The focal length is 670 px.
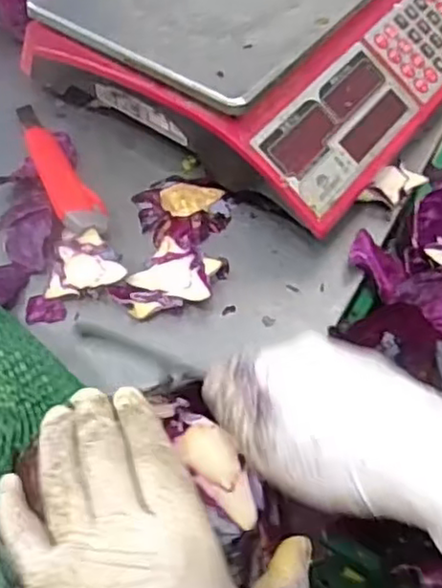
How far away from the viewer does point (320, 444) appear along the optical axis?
10.76 inches

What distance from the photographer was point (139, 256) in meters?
0.518

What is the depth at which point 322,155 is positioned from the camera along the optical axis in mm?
520

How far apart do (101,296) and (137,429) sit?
0.226 meters

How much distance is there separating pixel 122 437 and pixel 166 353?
19.3cm

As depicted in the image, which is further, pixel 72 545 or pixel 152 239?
pixel 152 239

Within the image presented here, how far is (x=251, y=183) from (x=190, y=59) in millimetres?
105

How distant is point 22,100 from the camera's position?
2.038ft

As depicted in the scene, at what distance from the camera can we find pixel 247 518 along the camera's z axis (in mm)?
286

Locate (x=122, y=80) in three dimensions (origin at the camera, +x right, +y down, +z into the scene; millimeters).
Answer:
(-78, -170, 523)

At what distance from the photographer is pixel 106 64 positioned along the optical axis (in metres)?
0.524

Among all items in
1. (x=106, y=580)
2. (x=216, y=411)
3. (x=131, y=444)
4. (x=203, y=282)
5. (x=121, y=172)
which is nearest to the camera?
(x=106, y=580)

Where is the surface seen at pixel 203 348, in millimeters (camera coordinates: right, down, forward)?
(-13, 38, 475)

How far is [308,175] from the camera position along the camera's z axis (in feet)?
1.668

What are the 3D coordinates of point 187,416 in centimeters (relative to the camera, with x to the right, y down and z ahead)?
(-1.6, 5.8, 31.7)

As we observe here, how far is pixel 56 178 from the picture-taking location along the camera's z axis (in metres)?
0.535

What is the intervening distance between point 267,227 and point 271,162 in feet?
0.215

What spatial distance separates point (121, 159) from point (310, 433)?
37.2cm

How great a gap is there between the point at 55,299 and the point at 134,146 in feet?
0.563

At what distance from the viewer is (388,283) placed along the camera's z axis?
1.737ft

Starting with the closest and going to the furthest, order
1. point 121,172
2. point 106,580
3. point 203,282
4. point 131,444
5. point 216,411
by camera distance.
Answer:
point 106,580
point 131,444
point 216,411
point 203,282
point 121,172

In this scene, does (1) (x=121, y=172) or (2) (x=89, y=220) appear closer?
(2) (x=89, y=220)

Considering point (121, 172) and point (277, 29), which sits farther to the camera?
point (121, 172)
